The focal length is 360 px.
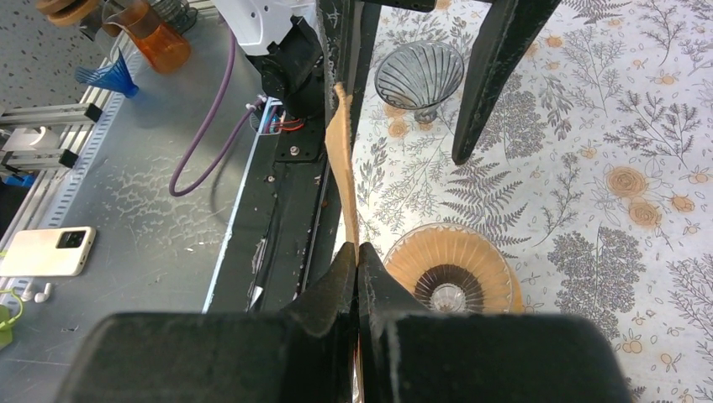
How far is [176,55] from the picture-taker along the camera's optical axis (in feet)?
2.31

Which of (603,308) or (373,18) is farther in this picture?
(373,18)

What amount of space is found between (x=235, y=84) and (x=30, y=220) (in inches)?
17.22

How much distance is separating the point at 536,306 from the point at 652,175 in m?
0.20

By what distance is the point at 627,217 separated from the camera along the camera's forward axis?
39.4 centimetres

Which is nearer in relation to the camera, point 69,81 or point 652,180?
point 652,180

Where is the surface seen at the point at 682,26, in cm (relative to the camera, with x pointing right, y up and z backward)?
(42.4, 23.6, -47.4)

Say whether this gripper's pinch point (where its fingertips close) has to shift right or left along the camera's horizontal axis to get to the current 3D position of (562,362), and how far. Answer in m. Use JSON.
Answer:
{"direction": "right", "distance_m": 0.018}

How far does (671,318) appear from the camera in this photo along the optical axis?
1.137 feet

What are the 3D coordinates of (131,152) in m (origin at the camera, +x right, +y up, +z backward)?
(-0.410, 0.096, -0.647)

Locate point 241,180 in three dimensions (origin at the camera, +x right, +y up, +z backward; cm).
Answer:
(-18.0, 3.9, -55.4)

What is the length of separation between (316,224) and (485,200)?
22.0cm

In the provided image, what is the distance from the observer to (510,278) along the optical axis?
0.28 m

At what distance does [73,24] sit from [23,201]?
342 mm

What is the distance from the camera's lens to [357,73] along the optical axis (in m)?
0.59

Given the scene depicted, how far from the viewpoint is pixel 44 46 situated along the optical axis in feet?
5.43

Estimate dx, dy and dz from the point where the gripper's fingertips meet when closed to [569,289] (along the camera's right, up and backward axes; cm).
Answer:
(22.1, -7.0, -23.0)

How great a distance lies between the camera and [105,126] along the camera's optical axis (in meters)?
0.70

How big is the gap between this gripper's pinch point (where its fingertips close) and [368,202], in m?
0.34

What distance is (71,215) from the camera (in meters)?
0.62

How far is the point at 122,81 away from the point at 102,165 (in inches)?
6.75

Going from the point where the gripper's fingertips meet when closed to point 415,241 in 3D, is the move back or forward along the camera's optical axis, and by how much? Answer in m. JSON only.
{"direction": "forward", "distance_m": 0.159}

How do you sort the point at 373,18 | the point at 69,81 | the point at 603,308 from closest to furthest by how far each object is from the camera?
the point at 603,308 → the point at 373,18 → the point at 69,81

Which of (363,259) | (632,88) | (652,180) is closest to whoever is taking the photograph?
(363,259)

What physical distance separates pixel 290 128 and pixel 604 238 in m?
0.44

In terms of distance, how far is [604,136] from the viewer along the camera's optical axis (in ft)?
1.44
